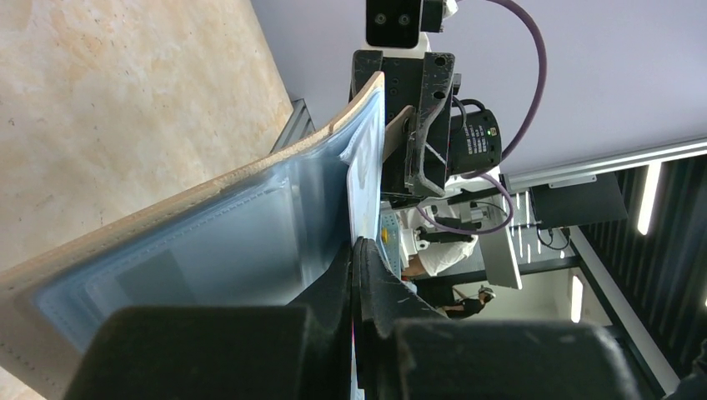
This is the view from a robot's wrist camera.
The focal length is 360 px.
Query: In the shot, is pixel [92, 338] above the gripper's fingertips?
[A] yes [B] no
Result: B
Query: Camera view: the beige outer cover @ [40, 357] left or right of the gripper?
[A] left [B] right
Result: A
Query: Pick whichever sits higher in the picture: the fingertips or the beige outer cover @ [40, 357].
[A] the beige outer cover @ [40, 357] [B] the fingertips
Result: B
